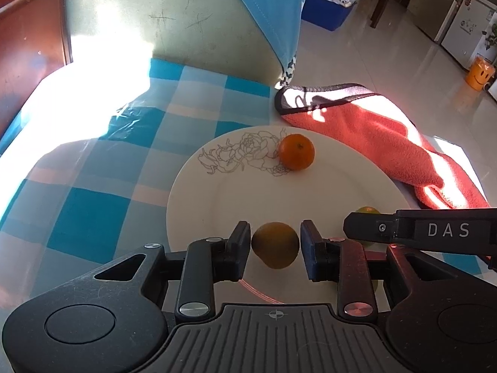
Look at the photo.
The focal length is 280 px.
The white plate at pixel x=231, y=182 doesn't move, so does the brownish fruit at pixel x=275, y=242 have to travel farther from the camera or closer to the camera to get to it?
Answer: Farther.
Is the brownish fruit at pixel x=275, y=242 too wide to fit in the gripper, which opens to 10 millimeters?
Answer: Yes.
Image-space vertical direction of the white plate at pixel x=231, y=182 relative to the brownish fruit at pixel x=275, y=242: up or down?
Answer: Up.
